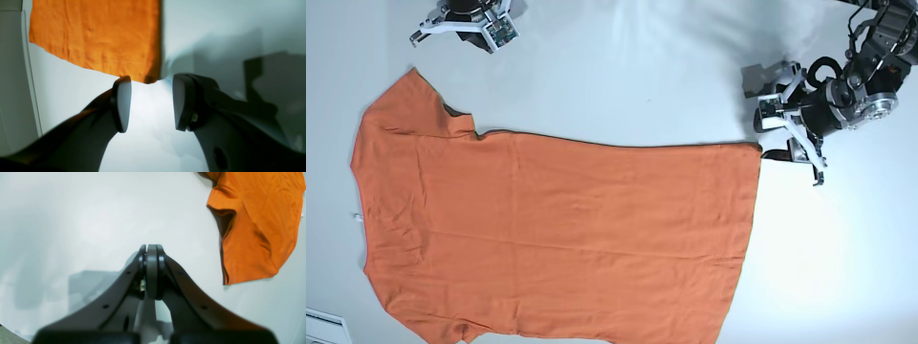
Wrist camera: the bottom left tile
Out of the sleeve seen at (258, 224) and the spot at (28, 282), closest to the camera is the spot at (28, 282).
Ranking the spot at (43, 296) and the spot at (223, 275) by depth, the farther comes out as the spot at (223, 275).
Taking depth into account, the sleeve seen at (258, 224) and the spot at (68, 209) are 269 millimetres apart.
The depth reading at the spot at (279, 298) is 277 millimetres.
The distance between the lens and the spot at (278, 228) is 245 millimetres.
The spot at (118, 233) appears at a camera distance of 127 millimetres.
